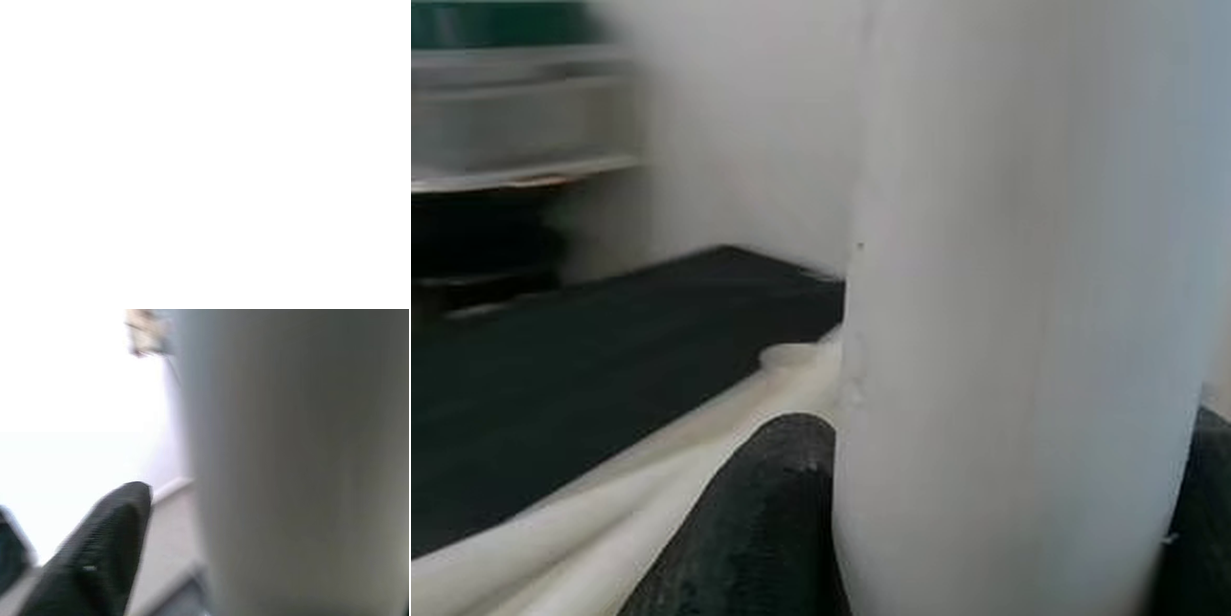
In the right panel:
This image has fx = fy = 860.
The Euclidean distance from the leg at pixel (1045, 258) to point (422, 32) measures 96.7 cm.
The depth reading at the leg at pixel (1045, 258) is 5.7 cm.
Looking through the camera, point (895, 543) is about 6.5 cm away.
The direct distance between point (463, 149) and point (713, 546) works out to 94.2 cm.
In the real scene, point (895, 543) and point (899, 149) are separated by 3.0 cm, point to point.
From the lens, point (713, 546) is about 6.7 cm away.
